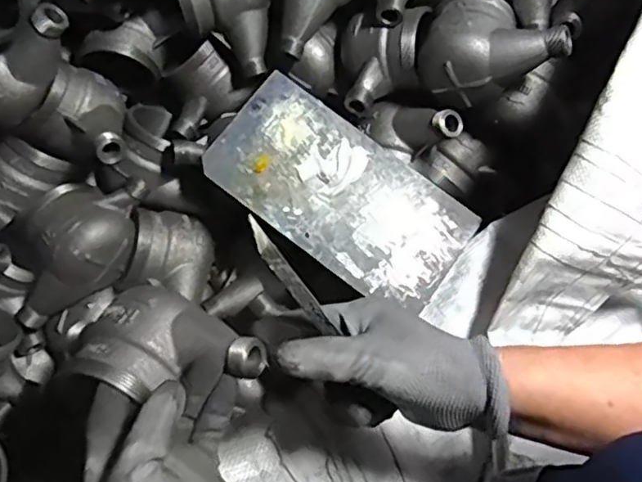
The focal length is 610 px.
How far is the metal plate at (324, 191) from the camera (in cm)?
56.3
